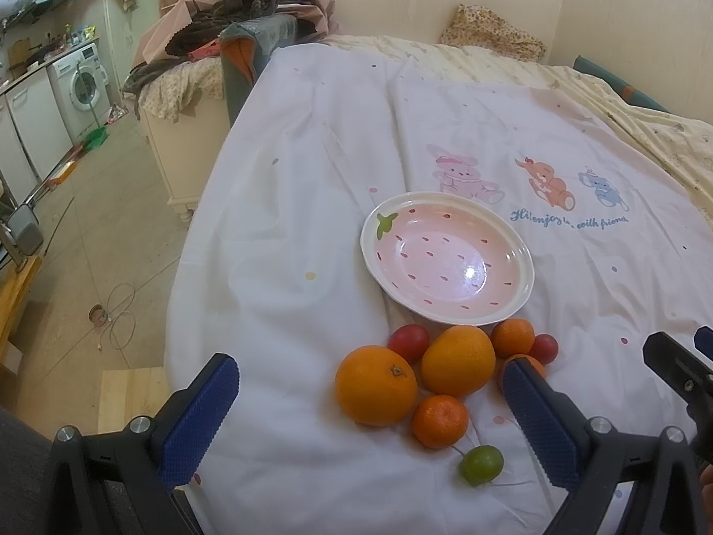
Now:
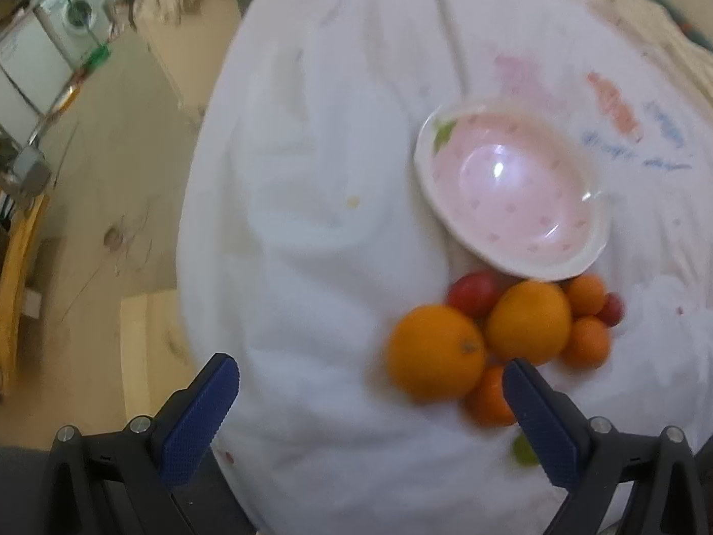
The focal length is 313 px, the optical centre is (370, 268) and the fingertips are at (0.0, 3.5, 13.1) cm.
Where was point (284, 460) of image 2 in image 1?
[247, 478]
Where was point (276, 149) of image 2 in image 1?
[253, 235]
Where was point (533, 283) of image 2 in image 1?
[457, 327]
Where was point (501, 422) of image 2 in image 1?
[440, 442]
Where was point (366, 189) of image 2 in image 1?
[321, 266]
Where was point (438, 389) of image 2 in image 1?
[381, 414]
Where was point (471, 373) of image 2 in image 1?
[408, 401]
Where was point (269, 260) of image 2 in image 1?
[244, 314]
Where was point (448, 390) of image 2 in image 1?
[390, 415]
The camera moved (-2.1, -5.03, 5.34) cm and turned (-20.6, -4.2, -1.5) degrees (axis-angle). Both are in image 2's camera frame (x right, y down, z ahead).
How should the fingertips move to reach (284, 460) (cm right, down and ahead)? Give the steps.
In image 1: (247, 478)
Lens distortion: too large to triangulate
Depth by eye ≈ 17.3 cm
Right of the camera ≈ -5.7 cm
Down from the camera ≈ 12.7 cm
From the fingertips = (right, down, depth) - fingertips = (-5.7, 12.7, 17.3) - (0.0, 3.5, 13.1) = (-5.7, 9.2, 4.2) cm
Would the fingertips close on that exact spot? no
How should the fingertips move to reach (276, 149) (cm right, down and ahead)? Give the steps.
In image 1: (253, 235)
Lens distortion: too large to triangulate
Depth by eye ≈ 23.8 cm
Right of the camera ≈ -7.8 cm
Down from the camera ≈ -9.8 cm
From the fingertips = (right, down, depth) - fingertips = (-7.8, -9.8, 23.8) - (0.0, 3.5, 13.1) = (-7.8, -13.3, 10.7) cm
Would the fingertips close on that exact spot? no
